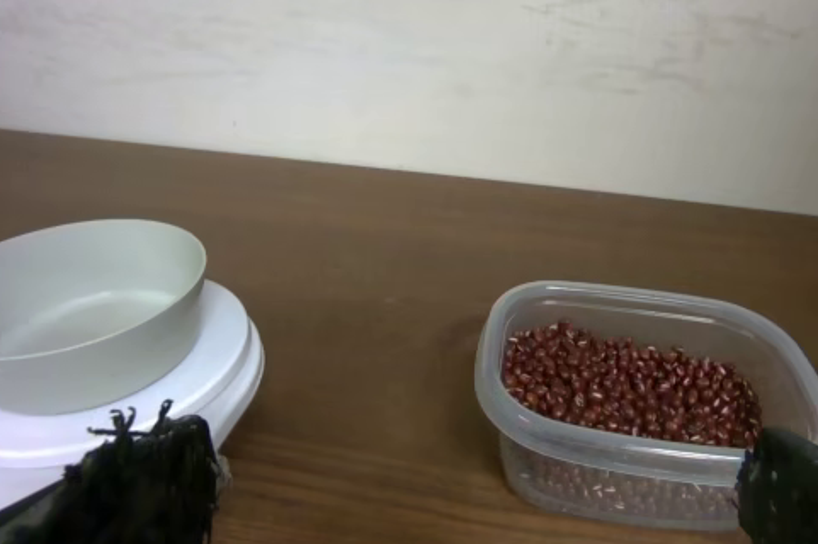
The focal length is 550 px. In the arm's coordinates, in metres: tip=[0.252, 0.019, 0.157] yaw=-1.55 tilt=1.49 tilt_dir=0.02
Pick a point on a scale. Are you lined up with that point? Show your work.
Scale: pixel (12, 451)
Where the gripper would land if it went straight down: below the picture
Gap right in the picture ≈ -0.200 m
Gap up in the picture ≈ 0.097 m
Picture right, in the arm's axes = (cos(yaw), sin(yaw)) = (cos(-1.55), sin(-1.55)) = (0.021, -1.000)
Picture up, in the arm's axes = (-sin(yaw), cos(yaw)) = (1.000, 0.021)
Move = gap right · picture right + gap up · picture up = -0.200 · (0.021, -1.000) + 0.097 · (1.000, 0.021) = (0.093, 0.202) m
Goal = tip + move = (0.252, 0.019) + (0.093, 0.202) = (0.345, 0.221) m
Length of the move = √(0.093² + 0.202²) = 0.222 m
Lined up (within 0.02 m)? 0.222 ≥ 0.02, so no
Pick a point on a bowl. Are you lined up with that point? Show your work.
Bowl: pixel (73, 317)
Where the gripper would land if it went straight down: below the picture
Gap right in the picture ≈ -0.227 m
Gap up in the picture ≈ 0.183 m
Picture right, in the arm's axes = (cos(yaw), sin(yaw)) = (cos(-1.55), sin(-1.55)) = (0.021, -1.000)
Picture up, in the arm's axes = (-sin(yaw), cos(yaw)) = (1.000, 0.021)
Move = gap right · picture right + gap up · picture up = -0.227 · (0.021, -1.000) + 0.183 · (1.000, 0.021) = (0.178, 0.231) m
Goal = tip + move = (0.252, 0.019) + (0.178, 0.231) = (0.430, 0.250) m
Length of the move = √(0.178² + 0.231²) = 0.292 m
Lined up (within 0.02 m)? 0.292 ≥ 0.02, so no
